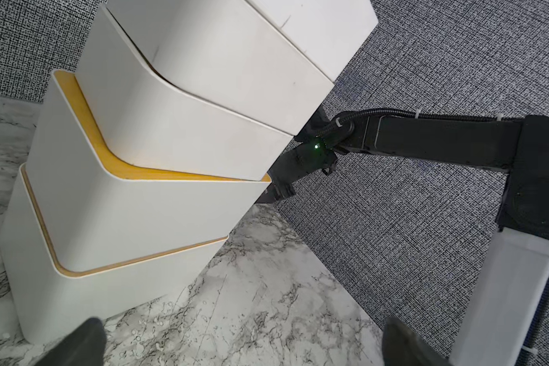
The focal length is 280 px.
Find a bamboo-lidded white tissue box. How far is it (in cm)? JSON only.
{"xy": [120, 212], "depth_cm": 19.5}
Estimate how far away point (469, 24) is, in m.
0.60
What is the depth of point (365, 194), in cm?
71.4
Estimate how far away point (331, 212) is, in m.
0.76
